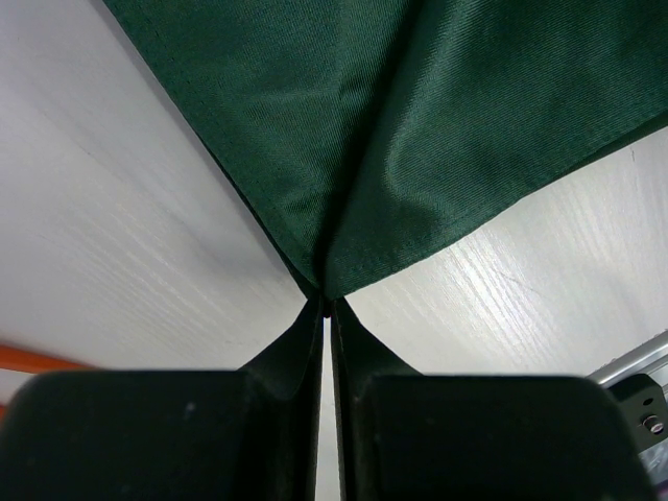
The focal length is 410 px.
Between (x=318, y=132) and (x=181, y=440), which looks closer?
(x=181, y=440)

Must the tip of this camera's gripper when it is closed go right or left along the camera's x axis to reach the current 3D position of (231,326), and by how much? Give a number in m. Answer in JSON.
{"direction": "left", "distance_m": 0.038}

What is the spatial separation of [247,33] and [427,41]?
0.052 meters

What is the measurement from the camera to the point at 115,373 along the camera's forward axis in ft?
0.113

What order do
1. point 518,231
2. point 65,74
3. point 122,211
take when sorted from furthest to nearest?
1. point 518,231
2. point 122,211
3. point 65,74

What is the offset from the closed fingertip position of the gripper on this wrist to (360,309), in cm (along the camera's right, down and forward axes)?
(1.4, 0.5, 2.2)

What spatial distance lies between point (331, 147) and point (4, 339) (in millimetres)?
136

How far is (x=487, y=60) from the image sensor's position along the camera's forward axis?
0.421 feet

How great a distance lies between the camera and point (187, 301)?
153mm

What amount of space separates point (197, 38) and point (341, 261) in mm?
82

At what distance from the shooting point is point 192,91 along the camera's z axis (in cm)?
11.6

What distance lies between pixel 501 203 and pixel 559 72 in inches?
1.83

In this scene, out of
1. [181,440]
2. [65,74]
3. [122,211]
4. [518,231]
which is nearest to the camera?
[181,440]

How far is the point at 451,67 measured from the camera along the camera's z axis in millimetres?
125

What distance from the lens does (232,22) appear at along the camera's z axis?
108 mm

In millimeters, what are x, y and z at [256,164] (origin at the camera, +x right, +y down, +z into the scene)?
(-25, -28, 130)

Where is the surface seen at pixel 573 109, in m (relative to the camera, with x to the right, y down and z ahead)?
(0.082, -0.050, 0.140)

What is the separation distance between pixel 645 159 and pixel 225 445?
193 mm

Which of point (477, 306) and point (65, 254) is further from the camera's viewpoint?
point (477, 306)

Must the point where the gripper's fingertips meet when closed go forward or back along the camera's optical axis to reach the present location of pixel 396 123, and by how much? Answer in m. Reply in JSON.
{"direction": "back", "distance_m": 0.021}

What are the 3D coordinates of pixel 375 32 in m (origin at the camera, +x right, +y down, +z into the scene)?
(0.012, -0.064, 0.119)

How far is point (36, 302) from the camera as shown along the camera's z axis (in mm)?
142

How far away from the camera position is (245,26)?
0.359 feet

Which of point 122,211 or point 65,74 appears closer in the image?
point 65,74

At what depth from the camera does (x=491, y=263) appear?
0.567ft

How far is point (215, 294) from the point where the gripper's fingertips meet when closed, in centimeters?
4.2

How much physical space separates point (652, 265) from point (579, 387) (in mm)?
207
